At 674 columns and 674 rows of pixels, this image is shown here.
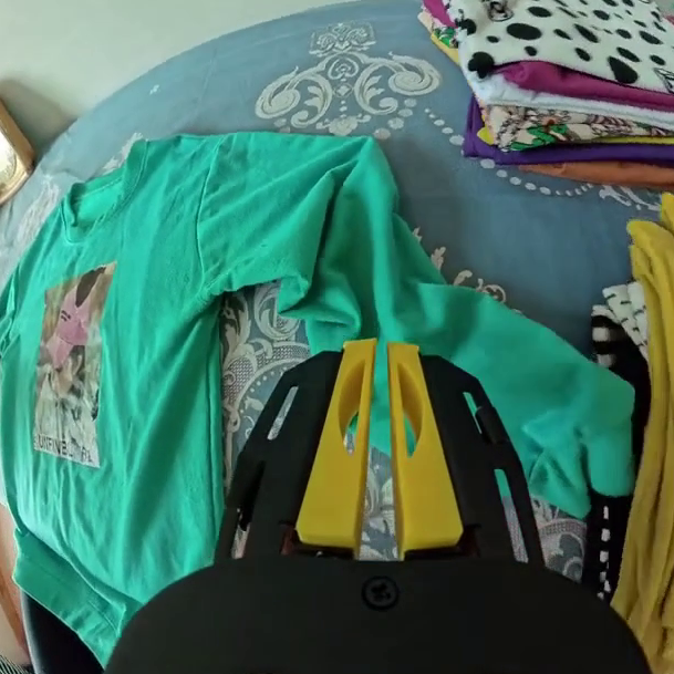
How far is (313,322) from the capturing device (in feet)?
1.062

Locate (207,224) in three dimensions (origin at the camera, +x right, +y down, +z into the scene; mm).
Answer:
(-176, -150, 386)

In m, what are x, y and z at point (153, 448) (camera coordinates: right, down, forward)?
(-0.225, 0.129, 0.326)

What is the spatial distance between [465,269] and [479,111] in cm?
22.9

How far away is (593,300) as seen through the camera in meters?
0.251

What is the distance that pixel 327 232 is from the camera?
33.2cm

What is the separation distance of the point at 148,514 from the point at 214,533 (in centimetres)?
10.1

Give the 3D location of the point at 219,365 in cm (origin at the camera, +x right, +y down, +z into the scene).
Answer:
(-13.8, 3.2, 35.1)

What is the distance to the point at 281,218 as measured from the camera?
36.2cm

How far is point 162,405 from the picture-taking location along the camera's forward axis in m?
0.331

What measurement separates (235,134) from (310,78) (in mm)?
172

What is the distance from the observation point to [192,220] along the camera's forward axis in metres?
0.399

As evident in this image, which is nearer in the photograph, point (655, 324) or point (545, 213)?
point (655, 324)

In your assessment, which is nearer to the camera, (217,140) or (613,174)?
(613,174)

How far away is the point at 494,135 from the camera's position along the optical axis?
25.2cm

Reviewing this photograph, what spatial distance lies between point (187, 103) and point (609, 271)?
0.793m

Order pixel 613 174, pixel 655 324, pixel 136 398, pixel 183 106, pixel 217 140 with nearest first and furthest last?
pixel 655 324
pixel 613 174
pixel 136 398
pixel 217 140
pixel 183 106

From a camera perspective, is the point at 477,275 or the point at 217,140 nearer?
the point at 477,275

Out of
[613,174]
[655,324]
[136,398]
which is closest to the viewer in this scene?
[655,324]

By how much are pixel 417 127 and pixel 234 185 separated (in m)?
0.263

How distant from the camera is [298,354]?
1.071 ft

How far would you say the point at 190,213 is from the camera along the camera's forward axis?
1.330 ft

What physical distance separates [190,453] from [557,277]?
44.9 centimetres
